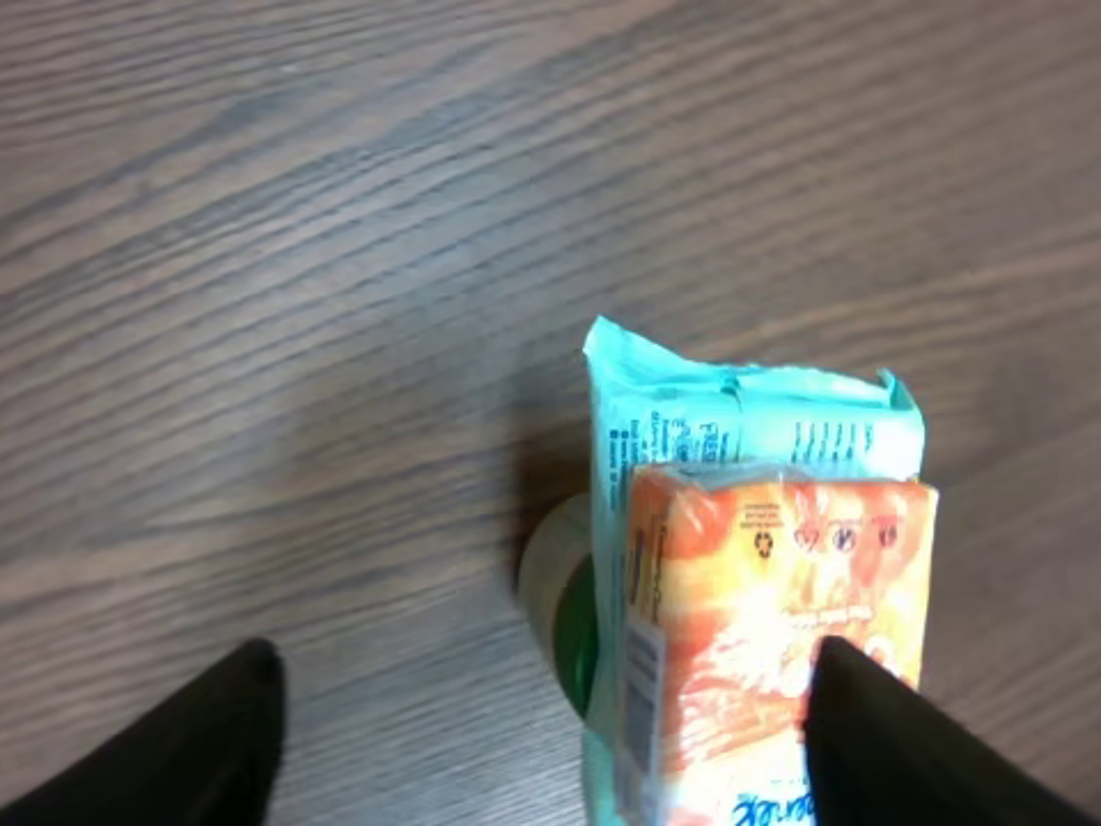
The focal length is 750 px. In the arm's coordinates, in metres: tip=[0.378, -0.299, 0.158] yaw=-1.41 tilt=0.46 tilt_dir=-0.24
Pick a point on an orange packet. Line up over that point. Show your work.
Orange packet: pixel (776, 560)
Where the gripper would land: (436, 499)
Error right in the image ≈ 0.051 m
Error up in the image ≈ 0.007 m, after correcting for the viewing angle (in raw pixels, the point is below the landing spot)
Image right, in the arm's axes = (cos(yaw), sin(yaw)) = (cos(-1.41), sin(-1.41)) = (0.160, -0.987)
Image up, in the arm's axes = (-sin(yaw), cos(yaw)) = (0.987, 0.160)
Move = error right × image right + error up × image up = 0.051 × (0.160, -0.987) + 0.007 × (0.987, 0.160) = (0.015, -0.049) m
Target = tip + move = (0.378, -0.299) + (0.015, -0.049) = (0.393, -0.348) m
Length of the move = √(0.015² + (-0.049)²) = 0.051 m
Lined up before moving (within 0.02 m)? 0.051 ≥ 0.02, so no
